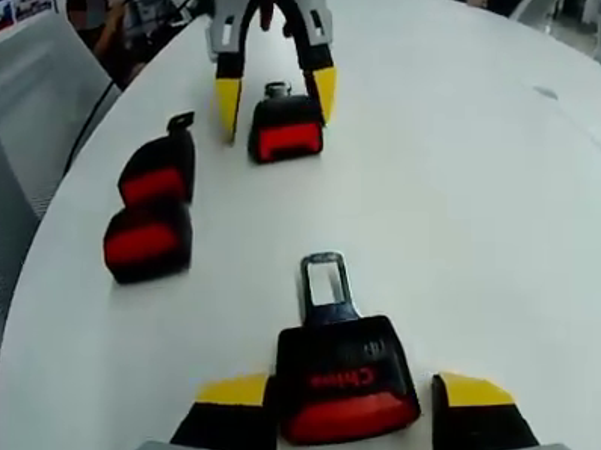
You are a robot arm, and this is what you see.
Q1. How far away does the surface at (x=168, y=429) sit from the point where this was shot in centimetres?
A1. About 11.1 centimeters.

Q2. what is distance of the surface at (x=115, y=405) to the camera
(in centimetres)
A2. About 11.9 centimeters.

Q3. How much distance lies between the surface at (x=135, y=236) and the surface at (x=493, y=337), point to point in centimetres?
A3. About 19.0 centimeters.

